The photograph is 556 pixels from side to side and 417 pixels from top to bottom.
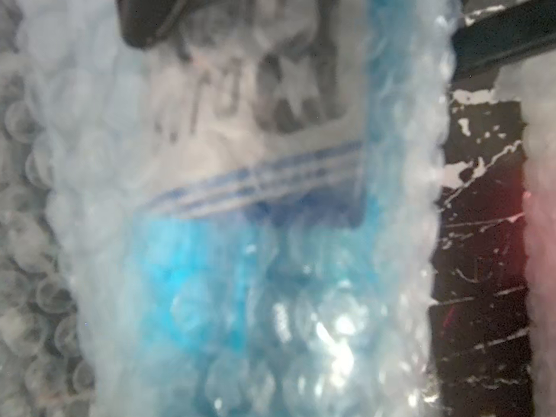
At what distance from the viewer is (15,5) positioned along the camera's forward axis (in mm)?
91

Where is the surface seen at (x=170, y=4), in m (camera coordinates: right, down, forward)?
(-0.019, -0.033, 0.068)

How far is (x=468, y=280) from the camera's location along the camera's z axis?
0.428 feet

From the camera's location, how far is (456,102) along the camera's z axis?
126 millimetres

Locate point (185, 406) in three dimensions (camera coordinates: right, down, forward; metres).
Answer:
(-0.015, 0.029, 0.064)

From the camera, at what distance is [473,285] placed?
0.430 ft

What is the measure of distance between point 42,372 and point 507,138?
150 millimetres

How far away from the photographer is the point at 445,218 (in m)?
0.13

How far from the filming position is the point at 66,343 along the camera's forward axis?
99 mm

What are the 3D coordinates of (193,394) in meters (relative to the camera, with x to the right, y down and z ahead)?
(-0.013, 0.027, 0.063)

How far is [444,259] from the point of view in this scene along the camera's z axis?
128mm

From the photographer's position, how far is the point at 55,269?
0.321 feet

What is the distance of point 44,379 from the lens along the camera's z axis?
0.10 metres

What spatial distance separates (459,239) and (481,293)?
0.063ft
